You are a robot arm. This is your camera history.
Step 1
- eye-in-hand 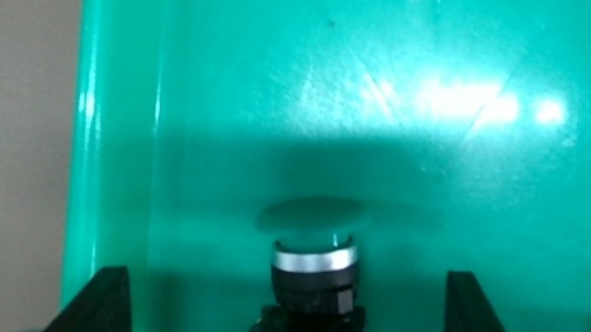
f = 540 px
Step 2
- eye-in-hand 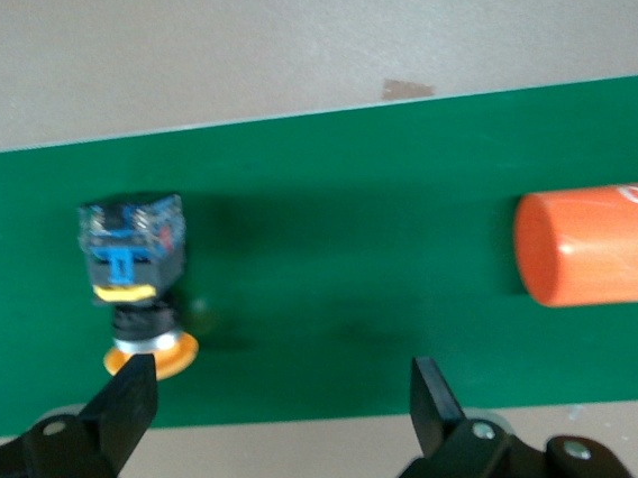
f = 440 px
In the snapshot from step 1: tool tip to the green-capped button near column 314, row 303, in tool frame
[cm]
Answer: right: 0.6, down: 0.8 and forward: 0.4
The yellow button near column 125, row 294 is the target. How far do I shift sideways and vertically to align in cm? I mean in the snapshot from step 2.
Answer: left: 6.4 and up: 2.6
